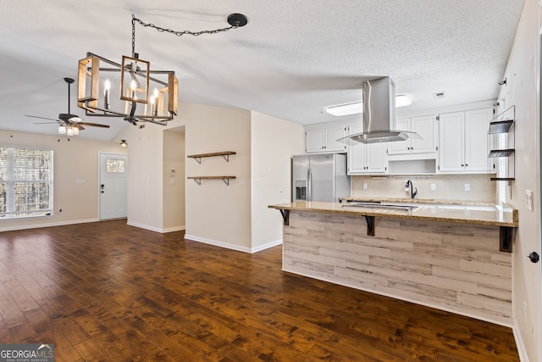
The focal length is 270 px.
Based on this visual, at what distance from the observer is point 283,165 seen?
5.37m

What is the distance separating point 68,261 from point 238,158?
3088 mm

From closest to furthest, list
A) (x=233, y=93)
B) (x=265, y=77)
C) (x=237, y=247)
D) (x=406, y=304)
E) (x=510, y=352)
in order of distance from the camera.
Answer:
(x=510, y=352) → (x=406, y=304) → (x=265, y=77) → (x=233, y=93) → (x=237, y=247)

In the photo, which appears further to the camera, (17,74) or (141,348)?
(17,74)

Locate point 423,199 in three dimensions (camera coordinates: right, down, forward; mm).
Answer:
(2509, 306, 4449)

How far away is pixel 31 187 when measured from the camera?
7.11m

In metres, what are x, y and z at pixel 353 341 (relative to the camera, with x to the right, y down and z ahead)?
(0.63, 1.21, 2.05)

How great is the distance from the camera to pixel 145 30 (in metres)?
2.50

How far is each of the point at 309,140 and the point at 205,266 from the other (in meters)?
3.34

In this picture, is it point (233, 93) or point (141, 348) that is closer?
point (141, 348)

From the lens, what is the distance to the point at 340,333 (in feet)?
7.07

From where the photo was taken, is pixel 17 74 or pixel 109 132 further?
pixel 109 132

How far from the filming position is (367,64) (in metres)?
2.85

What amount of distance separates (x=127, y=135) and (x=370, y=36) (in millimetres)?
7224

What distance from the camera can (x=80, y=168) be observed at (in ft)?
25.9

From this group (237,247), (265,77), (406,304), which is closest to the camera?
(406,304)

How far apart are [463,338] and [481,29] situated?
7.89 ft

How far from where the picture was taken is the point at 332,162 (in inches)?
195

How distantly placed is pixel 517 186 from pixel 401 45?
4.94 ft

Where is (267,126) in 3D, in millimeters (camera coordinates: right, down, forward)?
(-70, -998, 4992)

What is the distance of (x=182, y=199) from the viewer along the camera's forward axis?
6859 millimetres

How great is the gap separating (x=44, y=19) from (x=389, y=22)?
2943mm

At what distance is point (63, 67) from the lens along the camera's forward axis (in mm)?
3824
